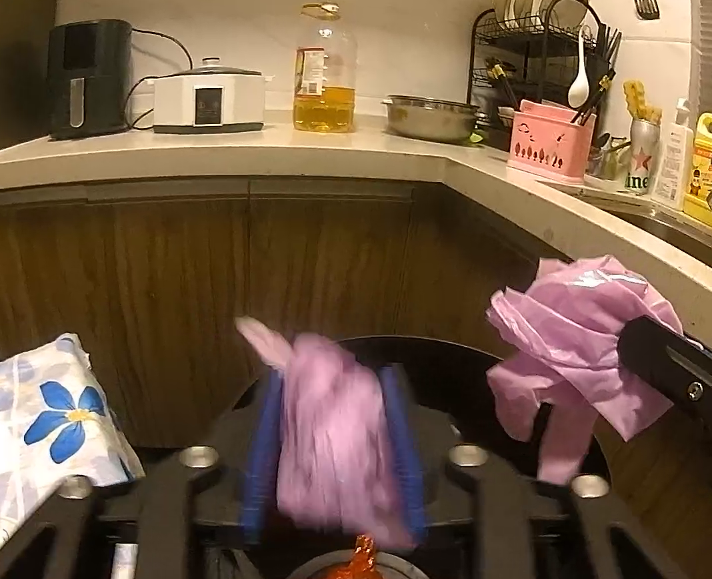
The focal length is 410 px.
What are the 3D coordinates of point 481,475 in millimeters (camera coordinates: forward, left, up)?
(75, -26, -38)

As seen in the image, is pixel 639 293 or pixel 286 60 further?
pixel 286 60

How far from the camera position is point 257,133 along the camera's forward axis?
0.788 m

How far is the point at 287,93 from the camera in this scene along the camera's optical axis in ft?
3.523

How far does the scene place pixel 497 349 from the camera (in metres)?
0.593

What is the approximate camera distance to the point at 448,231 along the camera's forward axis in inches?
29.01

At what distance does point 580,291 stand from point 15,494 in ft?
1.167

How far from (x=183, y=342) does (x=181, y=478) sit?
29.23 inches

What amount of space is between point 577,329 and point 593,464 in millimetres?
135

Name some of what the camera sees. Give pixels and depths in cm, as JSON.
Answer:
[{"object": "steel bowl", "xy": [431, 117], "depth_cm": 98.3}, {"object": "black round bin", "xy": [467, 364], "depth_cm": 29.5}, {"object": "orange wrapper", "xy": [367, 567], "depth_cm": 34.6}, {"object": "oil bottle", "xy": [324, 71], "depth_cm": 88.2}, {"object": "L-shaped counter", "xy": [201, 151], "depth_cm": 59.7}]

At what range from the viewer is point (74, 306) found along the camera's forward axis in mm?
658

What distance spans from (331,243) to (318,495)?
650 mm

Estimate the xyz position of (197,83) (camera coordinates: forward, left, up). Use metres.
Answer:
(0.743, 0.328, 0.433)

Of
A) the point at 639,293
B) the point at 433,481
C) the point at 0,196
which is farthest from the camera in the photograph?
the point at 0,196

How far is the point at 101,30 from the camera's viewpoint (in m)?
0.707

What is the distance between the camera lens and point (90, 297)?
0.660 meters

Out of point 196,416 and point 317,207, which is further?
point 196,416

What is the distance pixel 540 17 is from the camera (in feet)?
2.601
